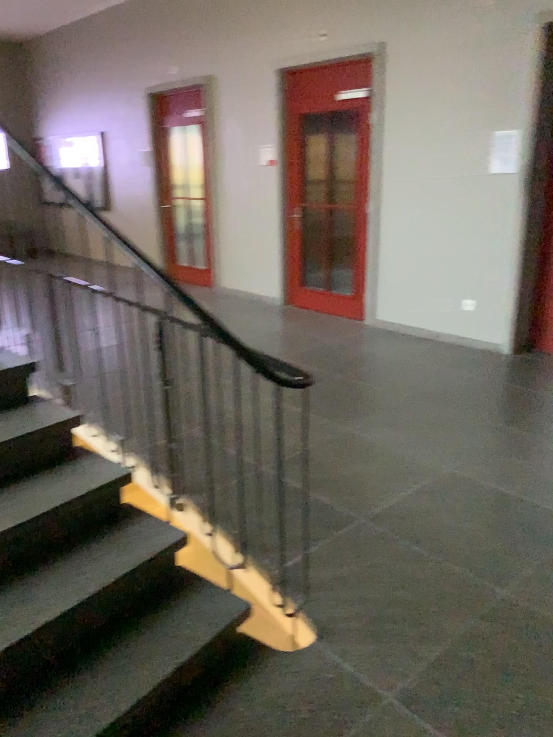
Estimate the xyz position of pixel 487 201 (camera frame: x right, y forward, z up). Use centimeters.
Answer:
(171, 491, 128)

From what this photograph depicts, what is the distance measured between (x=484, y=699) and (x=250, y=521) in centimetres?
119

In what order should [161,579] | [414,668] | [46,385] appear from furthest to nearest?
[46,385]
[161,579]
[414,668]

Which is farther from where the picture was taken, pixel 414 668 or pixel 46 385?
pixel 46 385

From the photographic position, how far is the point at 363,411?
3.88 m

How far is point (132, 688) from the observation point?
5.58 ft

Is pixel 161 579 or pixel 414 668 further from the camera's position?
pixel 161 579

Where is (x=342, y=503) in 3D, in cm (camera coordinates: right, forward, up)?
(32, 285, -67)

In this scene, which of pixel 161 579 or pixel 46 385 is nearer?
pixel 161 579

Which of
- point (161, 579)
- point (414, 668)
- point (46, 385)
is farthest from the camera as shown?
point (46, 385)

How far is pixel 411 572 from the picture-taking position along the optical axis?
2.36 metres

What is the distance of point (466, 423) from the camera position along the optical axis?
3688mm

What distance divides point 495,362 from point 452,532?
2429mm

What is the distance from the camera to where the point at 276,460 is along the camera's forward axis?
8.48 ft

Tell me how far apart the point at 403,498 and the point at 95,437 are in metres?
1.88

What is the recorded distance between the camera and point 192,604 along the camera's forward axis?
2008 millimetres

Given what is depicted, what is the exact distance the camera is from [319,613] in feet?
7.09

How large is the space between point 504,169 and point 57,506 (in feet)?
13.8

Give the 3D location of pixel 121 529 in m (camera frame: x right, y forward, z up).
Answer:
(-0.56, 2.21, -0.61)

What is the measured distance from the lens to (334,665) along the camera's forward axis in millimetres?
1930

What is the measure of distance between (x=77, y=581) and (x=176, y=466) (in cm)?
119

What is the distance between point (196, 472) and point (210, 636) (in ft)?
4.09

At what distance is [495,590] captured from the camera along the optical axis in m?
2.26
